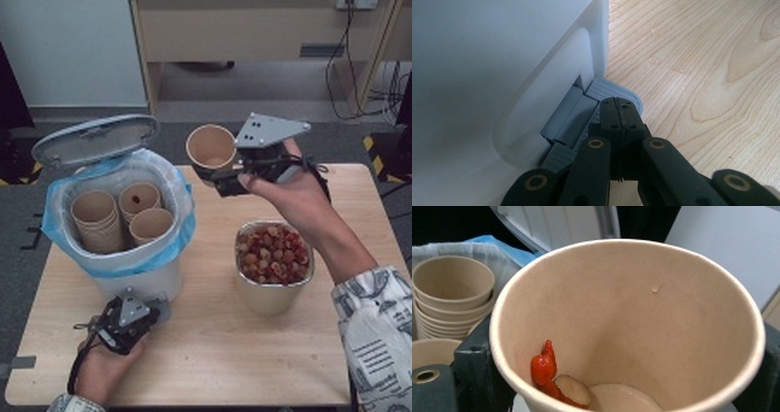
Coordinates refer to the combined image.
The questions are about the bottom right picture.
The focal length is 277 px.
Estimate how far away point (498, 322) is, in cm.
7.3
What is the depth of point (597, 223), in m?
0.176
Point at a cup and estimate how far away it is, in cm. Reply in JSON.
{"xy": [629, 338], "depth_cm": 13.9}
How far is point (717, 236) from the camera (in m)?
1.438
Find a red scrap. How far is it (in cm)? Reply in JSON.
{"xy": [543, 369], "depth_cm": 9.5}
